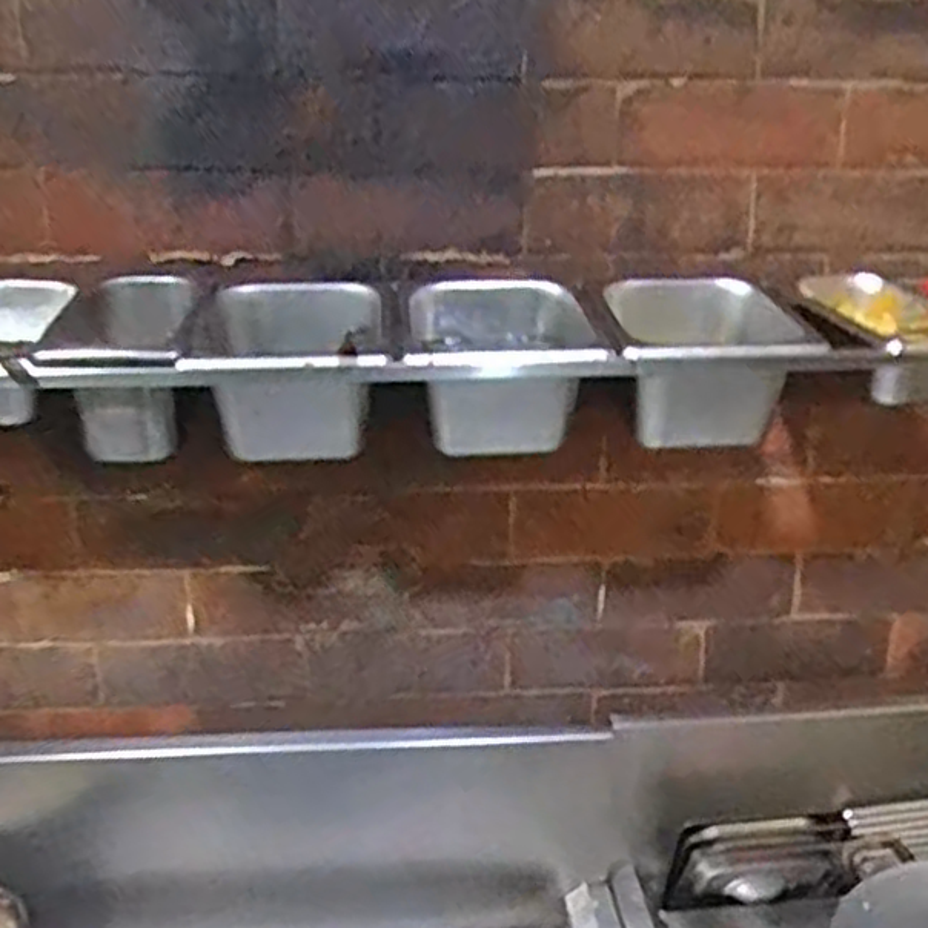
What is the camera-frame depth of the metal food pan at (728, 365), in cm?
79.1
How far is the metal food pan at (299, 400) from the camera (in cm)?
77.2
